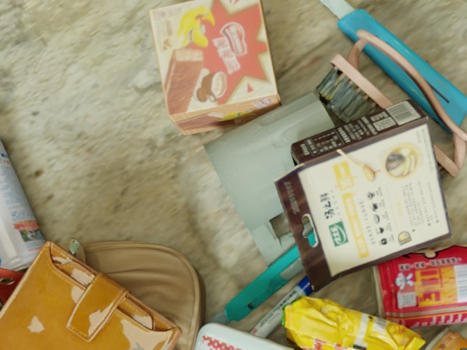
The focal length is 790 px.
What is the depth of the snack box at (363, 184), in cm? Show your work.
Edges: (287, 220), (437, 163)
True size: about 12.8 cm
Apparent size = sqrt((437 - 287)^2 + (220 - 163)^2) = 160 px
Depth = focal length * true size / apparent size = 790 * 12.8 / 160 = 63.2 cm
